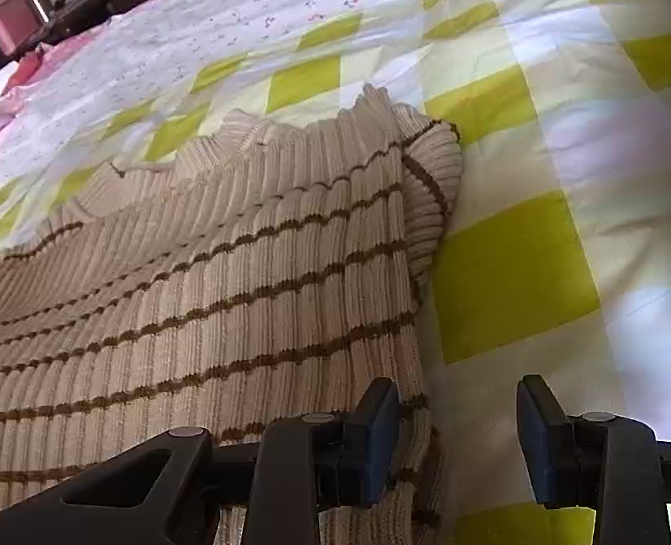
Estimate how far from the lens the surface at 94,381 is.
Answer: 9.2 inches
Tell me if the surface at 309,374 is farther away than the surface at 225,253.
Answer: no
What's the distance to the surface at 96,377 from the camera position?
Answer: 9.2 inches
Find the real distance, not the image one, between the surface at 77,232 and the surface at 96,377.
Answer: 7.1 inches
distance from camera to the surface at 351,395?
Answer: 7.1 inches
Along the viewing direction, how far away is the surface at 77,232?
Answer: 15.1 inches
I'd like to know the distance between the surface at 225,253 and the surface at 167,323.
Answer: 1.5 inches
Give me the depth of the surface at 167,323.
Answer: 9.3 inches
